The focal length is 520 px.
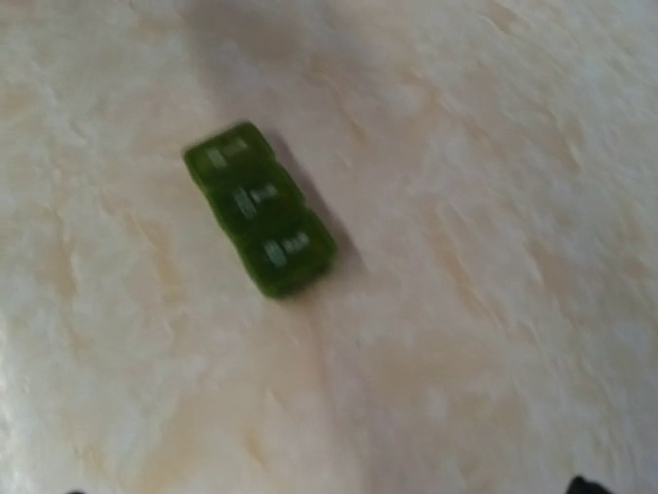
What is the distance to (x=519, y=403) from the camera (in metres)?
0.240

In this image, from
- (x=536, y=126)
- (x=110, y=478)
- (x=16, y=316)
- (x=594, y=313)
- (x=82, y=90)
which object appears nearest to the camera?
(x=110, y=478)

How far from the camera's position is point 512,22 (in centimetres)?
36.2

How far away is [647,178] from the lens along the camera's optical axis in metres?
0.311

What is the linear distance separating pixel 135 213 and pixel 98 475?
130 millimetres

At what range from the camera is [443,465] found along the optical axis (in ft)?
0.737

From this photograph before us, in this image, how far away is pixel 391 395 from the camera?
0.237 meters

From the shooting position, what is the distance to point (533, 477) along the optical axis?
0.225m

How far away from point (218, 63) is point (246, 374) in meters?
0.192

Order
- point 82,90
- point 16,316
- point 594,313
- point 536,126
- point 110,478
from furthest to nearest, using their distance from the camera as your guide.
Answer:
point 536,126 > point 82,90 > point 594,313 > point 16,316 > point 110,478

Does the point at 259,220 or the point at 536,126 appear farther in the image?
the point at 536,126

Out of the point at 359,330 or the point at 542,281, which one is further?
the point at 542,281

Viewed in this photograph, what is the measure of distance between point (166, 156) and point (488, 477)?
23.2cm

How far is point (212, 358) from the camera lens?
23.6 centimetres

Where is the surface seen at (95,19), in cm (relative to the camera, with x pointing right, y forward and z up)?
(-15.5, 32.2, 15.5)

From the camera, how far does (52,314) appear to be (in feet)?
0.774

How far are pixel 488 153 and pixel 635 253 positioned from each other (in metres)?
0.107

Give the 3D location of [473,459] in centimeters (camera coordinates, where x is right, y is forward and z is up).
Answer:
(6.9, 22.7, -9.8)

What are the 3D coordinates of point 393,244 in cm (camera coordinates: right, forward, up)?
(3.6, 27.1, 0.1)

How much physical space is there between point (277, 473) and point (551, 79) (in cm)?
30.5

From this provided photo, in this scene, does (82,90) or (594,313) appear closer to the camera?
(594,313)

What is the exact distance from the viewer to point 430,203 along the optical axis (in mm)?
284
